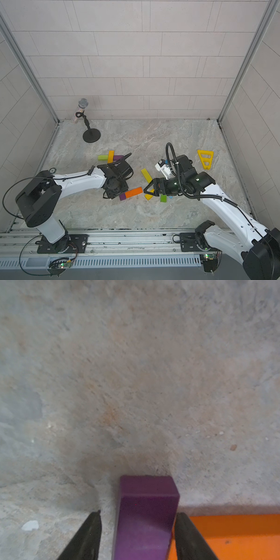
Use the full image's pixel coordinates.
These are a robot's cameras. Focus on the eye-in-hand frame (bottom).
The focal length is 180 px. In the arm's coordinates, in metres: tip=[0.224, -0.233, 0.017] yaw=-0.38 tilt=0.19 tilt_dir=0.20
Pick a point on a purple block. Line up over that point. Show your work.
Purple block: pixel (144, 526)
Going straight down, the gripper lands at: (139, 518)
Gap right in the picture ≈ 0.001 m
Gap up in the picture ≈ 0.006 m (measured parallel to the ground, though from here the point appears below the landing spot)
Picture right, in the arm's axes = (cos(yaw), sin(yaw)) = (cos(-0.38), sin(-0.38)) = (0.929, -0.371)
Picture up, in the arm's axes = (-sin(yaw), cos(yaw)) = (0.371, 0.929)
Move = gap right × picture right + gap up × picture up = 0.001 × (0.929, -0.371) + 0.006 × (0.371, 0.929) = (0.003, 0.005) m
Target = tip + move = (0.224, -0.233) + (0.003, 0.005) = (0.227, -0.228) m
Distance to move = √(0.003² + 0.005²) = 0.006 m
Lined up already (within 0.02 m)? 0.006 < 0.02, so yes
